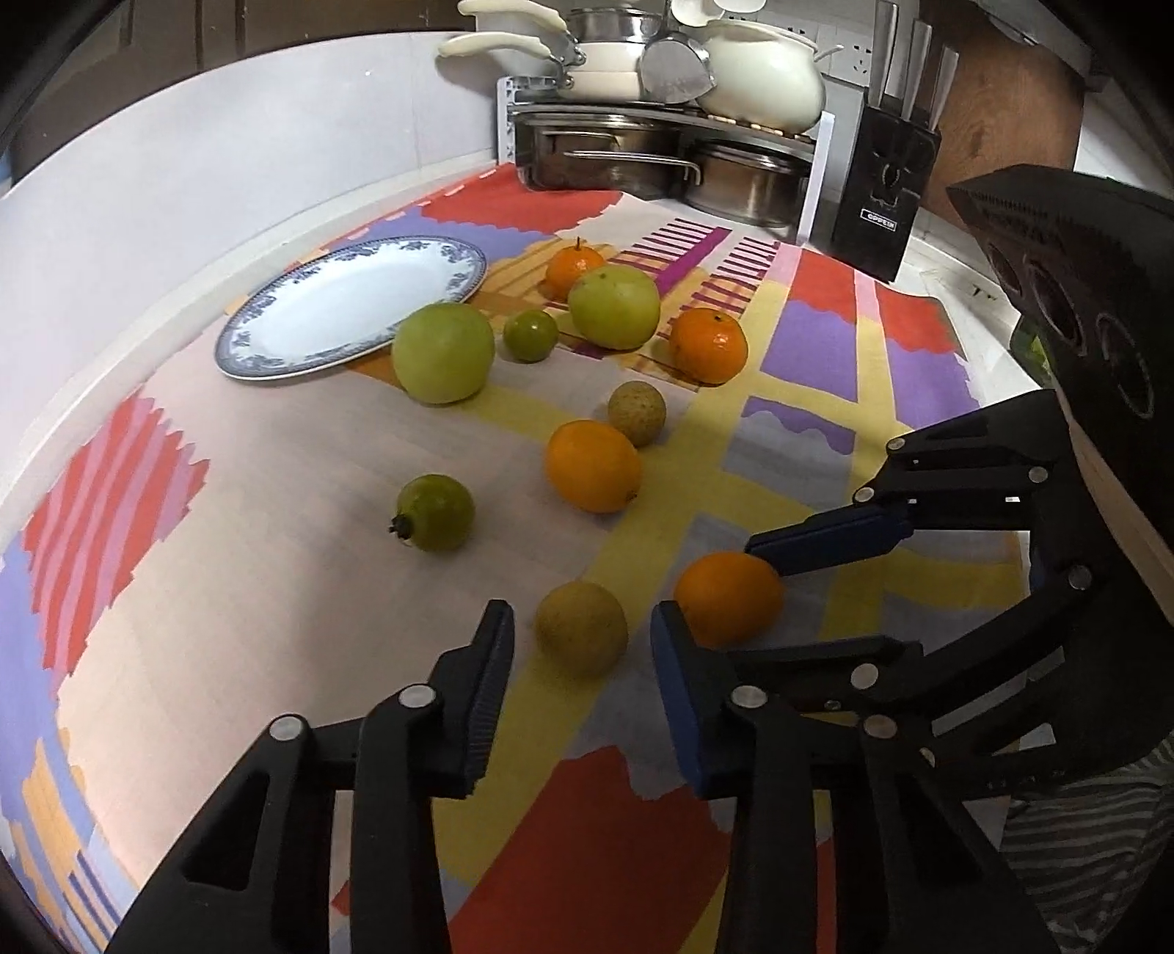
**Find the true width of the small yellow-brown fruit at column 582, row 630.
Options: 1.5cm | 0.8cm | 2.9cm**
2.9cm

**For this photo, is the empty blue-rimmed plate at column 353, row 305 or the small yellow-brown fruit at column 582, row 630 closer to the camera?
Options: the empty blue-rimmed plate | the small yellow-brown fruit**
the small yellow-brown fruit

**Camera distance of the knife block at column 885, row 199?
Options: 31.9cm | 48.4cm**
31.9cm

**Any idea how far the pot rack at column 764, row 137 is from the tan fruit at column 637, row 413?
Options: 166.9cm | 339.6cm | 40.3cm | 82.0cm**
40.3cm

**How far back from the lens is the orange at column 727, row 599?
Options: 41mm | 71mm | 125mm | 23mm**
125mm

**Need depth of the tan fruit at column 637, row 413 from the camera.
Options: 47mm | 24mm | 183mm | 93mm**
183mm

